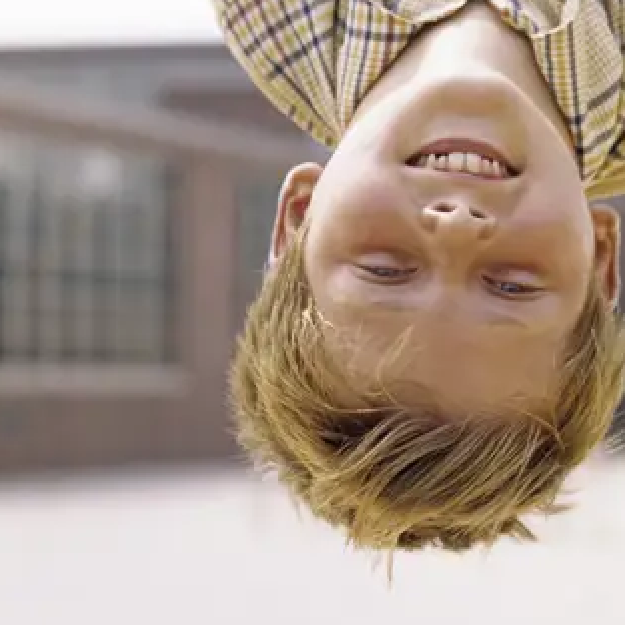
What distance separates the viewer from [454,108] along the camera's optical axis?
8.77 ft

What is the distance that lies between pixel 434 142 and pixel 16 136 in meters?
23.8

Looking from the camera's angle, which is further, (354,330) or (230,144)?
(230,144)

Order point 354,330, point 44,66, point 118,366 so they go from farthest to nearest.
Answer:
point 44,66 → point 118,366 → point 354,330

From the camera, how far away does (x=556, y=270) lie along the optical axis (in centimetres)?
274

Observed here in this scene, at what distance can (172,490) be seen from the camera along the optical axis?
83.9 ft

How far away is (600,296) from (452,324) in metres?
0.24

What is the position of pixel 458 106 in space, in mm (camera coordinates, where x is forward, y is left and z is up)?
(2673, -176, 248)

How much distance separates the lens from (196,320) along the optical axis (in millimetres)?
31128

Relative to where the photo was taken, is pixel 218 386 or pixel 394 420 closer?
pixel 394 420

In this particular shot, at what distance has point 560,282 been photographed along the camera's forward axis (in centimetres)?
275

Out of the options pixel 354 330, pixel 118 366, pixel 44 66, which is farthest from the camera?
pixel 44 66

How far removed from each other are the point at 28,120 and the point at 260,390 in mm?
23441

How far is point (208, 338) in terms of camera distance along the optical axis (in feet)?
103

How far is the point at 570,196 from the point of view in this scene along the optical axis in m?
2.72

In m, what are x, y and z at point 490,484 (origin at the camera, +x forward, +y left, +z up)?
(2.85, -0.23, -0.22)

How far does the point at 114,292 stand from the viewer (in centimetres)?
2897

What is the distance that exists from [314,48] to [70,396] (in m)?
25.0

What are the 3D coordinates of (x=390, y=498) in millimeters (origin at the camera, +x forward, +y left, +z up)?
(2878, -101, -241)

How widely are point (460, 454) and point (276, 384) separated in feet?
0.90

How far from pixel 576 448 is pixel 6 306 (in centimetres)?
2381

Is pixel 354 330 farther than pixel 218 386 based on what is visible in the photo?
No

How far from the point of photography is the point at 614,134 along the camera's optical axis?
296 centimetres
